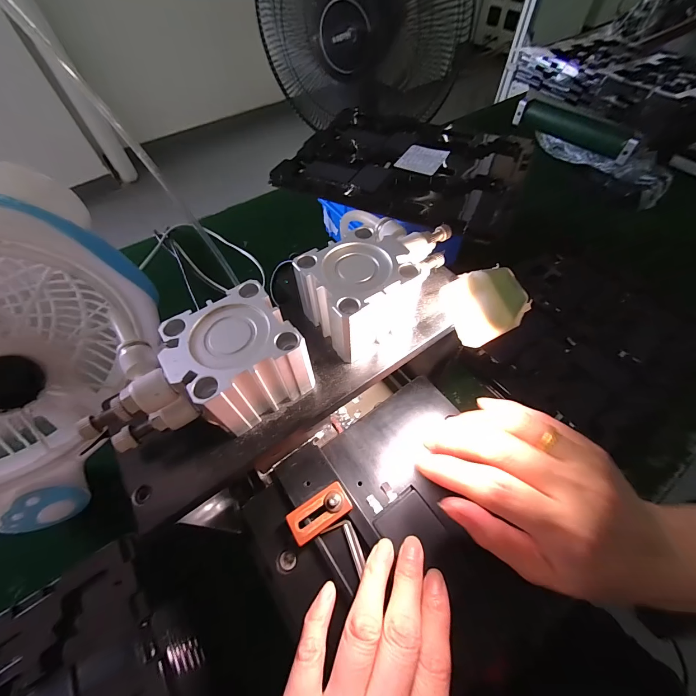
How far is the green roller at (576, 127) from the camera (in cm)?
57.0
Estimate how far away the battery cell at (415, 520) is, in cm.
20.3
